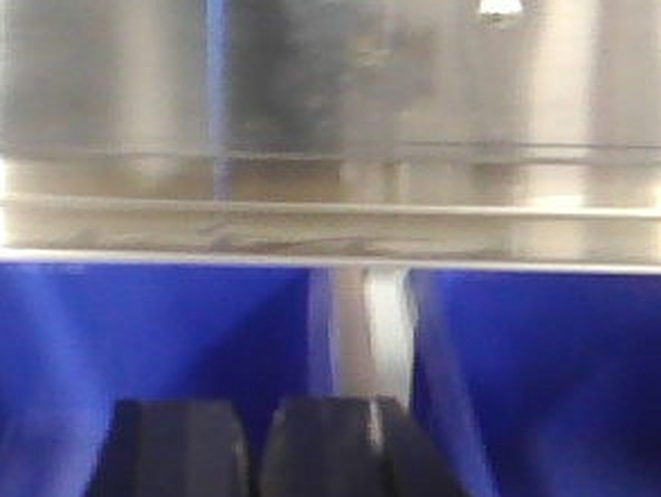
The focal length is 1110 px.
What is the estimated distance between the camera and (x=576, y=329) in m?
0.955

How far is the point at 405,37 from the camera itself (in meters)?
0.280

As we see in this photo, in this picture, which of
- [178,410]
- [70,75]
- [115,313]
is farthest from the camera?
[115,313]

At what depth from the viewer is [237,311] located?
947 mm

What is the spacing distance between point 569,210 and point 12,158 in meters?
0.153

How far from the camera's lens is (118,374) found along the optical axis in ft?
3.110

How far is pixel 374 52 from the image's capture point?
281 mm

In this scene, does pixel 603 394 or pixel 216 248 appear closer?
pixel 216 248

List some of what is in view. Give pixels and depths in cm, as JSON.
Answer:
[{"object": "rail", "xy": [250, 66], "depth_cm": 28.0}]

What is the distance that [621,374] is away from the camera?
3.173ft

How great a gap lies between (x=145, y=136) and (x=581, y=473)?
2.395ft

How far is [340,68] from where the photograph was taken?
28.3cm

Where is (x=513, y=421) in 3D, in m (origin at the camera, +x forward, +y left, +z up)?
(0.971, -0.154, -0.146)

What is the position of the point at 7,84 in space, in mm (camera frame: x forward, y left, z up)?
(278, 82, 42)

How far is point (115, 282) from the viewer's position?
93.1cm

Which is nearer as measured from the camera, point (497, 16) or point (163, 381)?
point (497, 16)

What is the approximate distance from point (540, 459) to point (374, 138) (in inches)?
28.03

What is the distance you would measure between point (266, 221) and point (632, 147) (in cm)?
10.0
